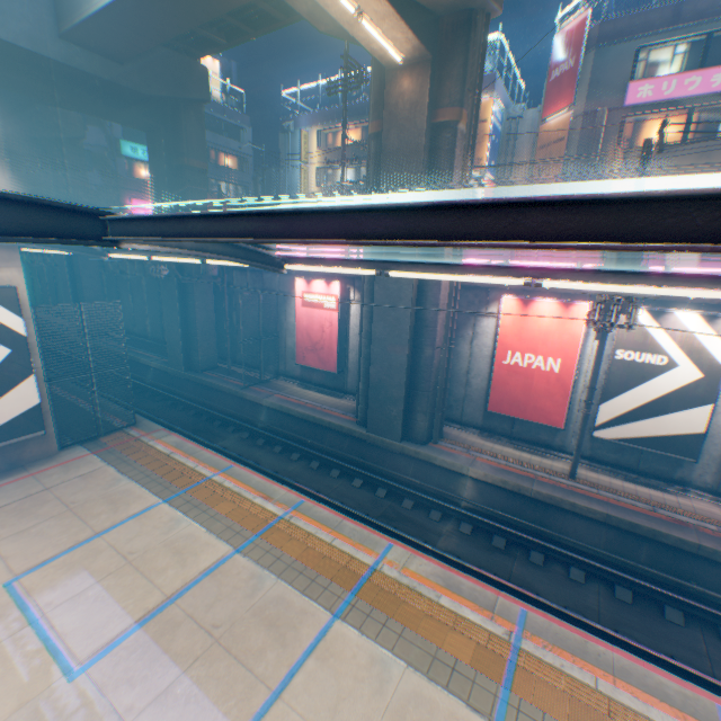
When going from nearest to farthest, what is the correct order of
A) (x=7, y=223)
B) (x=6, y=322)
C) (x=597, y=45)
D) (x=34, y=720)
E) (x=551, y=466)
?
(x=7, y=223) → (x=34, y=720) → (x=6, y=322) → (x=551, y=466) → (x=597, y=45)

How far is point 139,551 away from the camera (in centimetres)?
824

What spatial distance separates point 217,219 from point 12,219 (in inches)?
91.7

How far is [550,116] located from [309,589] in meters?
27.1

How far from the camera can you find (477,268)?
5238 mm

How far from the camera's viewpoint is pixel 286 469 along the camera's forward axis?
13938 millimetres

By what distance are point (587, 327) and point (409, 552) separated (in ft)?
30.4

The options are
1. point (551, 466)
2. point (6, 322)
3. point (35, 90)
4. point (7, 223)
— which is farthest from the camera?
point (35, 90)

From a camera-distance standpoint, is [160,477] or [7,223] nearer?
[7,223]

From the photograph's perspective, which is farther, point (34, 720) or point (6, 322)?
point (6, 322)

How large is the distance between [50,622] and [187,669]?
9.57ft

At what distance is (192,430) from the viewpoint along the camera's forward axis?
16.6m

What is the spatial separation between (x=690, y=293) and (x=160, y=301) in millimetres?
28371

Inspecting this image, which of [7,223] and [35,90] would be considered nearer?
[7,223]

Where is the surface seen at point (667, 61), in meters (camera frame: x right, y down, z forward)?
(15.16, -14.77, 17.80)

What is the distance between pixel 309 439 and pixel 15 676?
34.9 feet

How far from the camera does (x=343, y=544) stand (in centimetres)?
874

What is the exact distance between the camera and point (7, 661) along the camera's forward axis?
234 inches

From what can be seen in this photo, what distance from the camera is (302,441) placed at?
16125 millimetres

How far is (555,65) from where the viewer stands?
21.0 meters

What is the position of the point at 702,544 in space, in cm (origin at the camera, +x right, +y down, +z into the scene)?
(884, 476, 932)

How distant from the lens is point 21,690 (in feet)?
18.3

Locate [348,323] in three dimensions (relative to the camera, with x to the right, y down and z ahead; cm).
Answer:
(-57, -176, 1730)
